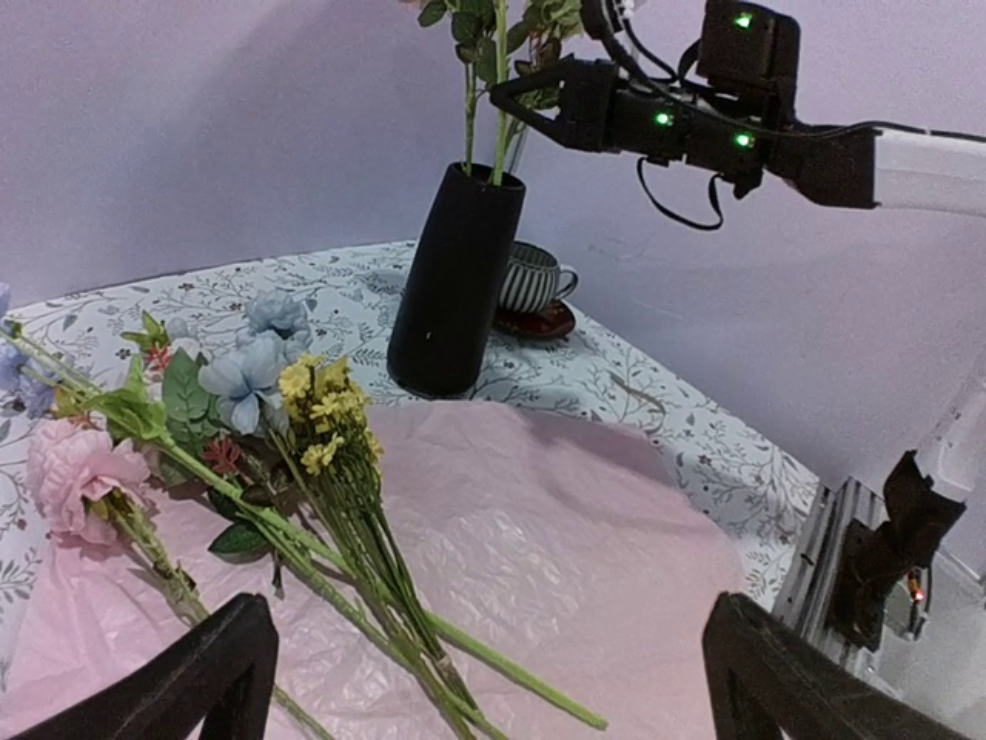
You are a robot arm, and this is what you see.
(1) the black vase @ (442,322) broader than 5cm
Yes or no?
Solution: yes
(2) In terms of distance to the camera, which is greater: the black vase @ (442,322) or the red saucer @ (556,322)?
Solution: The more distant is the red saucer.
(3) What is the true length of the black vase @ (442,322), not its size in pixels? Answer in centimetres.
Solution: It comes to about 22.1cm.
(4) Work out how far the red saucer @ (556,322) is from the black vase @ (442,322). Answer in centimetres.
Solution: It's about 25.8cm.
